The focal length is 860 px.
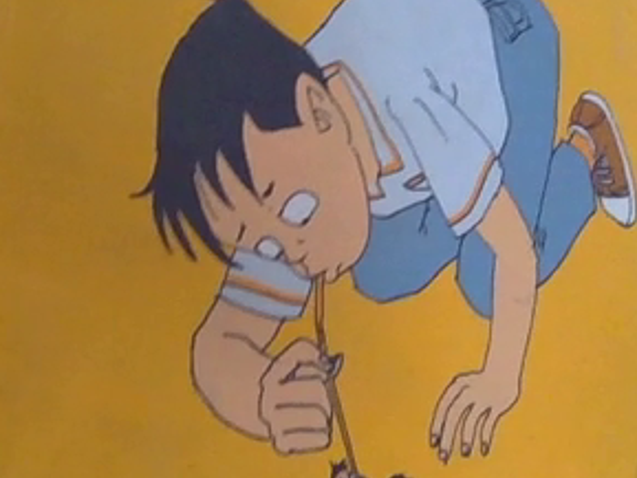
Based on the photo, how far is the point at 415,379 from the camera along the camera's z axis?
121mm

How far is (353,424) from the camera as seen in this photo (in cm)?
11.3

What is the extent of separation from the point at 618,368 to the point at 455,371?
38mm

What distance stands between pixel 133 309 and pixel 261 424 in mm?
23

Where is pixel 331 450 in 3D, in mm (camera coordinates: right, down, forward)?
(2, 27, 111)

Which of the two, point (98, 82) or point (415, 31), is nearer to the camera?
point (98, 82)

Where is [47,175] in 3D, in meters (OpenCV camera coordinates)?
(-0.028, -0.007, 0.088)

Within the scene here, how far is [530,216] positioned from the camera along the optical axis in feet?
0.46

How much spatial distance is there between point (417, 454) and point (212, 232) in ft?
0.14

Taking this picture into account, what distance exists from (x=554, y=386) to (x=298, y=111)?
0.203 feet

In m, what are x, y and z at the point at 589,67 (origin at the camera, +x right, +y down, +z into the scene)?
(0.044, -0.028, 0.154)

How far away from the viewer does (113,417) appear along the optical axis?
3.54 inches

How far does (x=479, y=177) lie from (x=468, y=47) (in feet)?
0.06

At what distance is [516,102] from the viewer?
14.2cm

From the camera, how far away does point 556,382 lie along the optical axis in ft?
0.46

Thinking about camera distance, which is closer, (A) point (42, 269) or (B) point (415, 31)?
(A) point (42, 269)

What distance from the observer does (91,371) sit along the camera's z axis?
89mm

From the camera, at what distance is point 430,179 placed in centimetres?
12.8

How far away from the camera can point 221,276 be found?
10.2 centimetres
